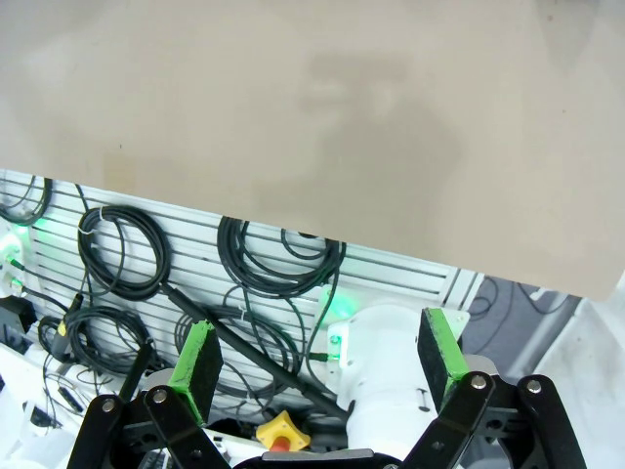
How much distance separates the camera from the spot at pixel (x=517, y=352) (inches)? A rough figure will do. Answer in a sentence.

From the lens, the spot at pixel (x=517, y=352) is about 59 in away.

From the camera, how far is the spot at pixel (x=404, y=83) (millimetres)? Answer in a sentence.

Along the camera's viewing axis, the spot at pixel (x=404, y=83) is 267 mm out.

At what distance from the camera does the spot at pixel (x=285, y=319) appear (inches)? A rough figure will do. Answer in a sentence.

From where the picture was taken, the spot at pixel (x=285, y=319) is about 22 in away.

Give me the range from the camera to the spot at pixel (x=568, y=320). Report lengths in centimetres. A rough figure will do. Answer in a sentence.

From the viewpoint of this photo, the spot at pixel (x=568, y=320) is 134 cm away.

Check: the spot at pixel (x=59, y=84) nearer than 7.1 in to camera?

no

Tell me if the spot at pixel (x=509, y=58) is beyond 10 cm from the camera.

yes

